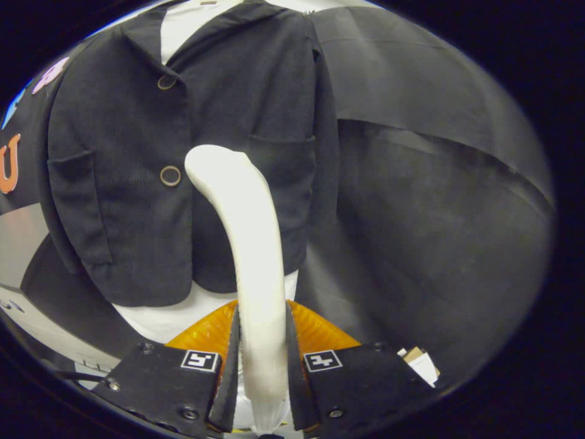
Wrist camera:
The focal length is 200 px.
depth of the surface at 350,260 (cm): 56.8
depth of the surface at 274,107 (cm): 17.6
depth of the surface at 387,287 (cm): 47.2
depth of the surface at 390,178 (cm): 40.8
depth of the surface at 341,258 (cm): 59.5
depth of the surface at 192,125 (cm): 14.9
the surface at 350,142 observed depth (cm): 45.6
